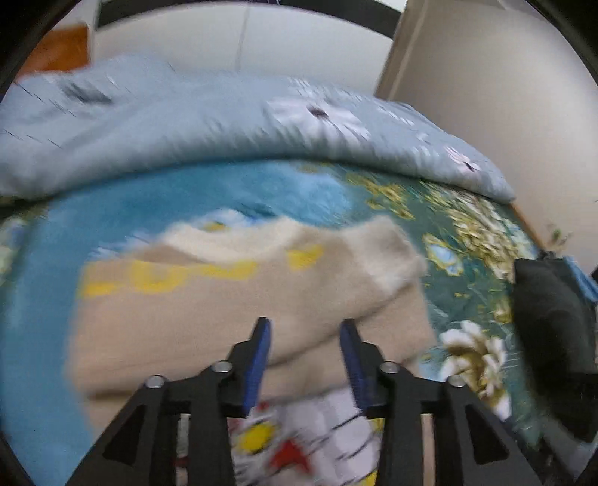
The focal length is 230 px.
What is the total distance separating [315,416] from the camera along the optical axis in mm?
140

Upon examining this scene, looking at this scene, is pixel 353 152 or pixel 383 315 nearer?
pixel 383 315

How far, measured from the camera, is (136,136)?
11.11 inches

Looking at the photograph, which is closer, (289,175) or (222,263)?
(222,263)

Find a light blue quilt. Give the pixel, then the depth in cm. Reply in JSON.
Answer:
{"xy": [187, 127], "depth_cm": 31.1}

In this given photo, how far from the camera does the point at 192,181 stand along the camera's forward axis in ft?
1.003

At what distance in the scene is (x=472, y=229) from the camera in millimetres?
370

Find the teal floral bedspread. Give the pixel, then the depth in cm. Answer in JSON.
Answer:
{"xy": [467, 239], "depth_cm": 34.0}

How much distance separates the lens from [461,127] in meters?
1.894

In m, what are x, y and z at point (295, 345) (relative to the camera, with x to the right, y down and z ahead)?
(-0.004, 0.062, 0.155)

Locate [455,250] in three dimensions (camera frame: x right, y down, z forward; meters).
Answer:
(0.250, -0.013, 0.311)

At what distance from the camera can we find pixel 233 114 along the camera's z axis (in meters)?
0.352

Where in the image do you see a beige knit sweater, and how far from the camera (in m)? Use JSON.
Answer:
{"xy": [209, 310], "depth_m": 0.164}

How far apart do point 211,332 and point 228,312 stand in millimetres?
21

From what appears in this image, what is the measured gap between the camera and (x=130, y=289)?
15.8 cm

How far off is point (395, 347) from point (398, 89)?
13.864ft

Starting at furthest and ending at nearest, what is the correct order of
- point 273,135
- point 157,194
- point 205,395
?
point 273,135
point 157,194
point 205,395

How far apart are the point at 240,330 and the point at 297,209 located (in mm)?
195

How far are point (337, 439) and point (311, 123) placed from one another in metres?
0.453

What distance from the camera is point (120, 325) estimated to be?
5.20 inches
